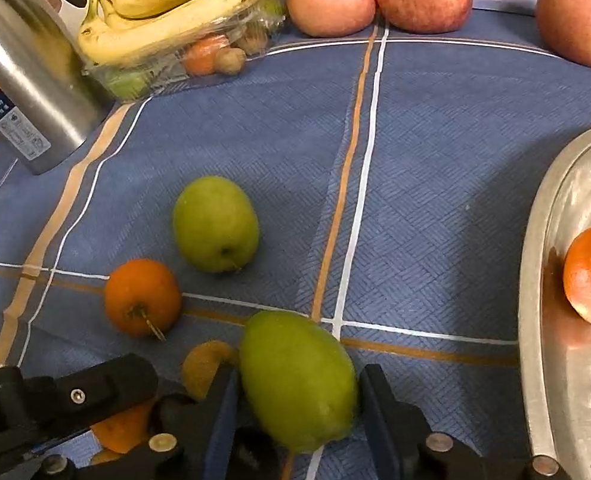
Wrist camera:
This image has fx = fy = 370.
Query: Find the depth of point (x=319, y=11). Tell me briefly.
Result: Its depth is about 25.1 cm.
Query: Find the distance between the green fruit at (x=297, y=378) and the camera. Tell me briefly.
Result: It's 10.2 cm away.
Query: Which sits further from the lens, point (x=115, y=407) or point (x=5, y=98)? Tell me briefly.
Result: I think point (x=5, y=98).
Query: What's the z-distance of point (x=425, y=434) from the camera? Tell me briefly.
Result: Point (x=425, y=434) sits about 7.5 cm away.
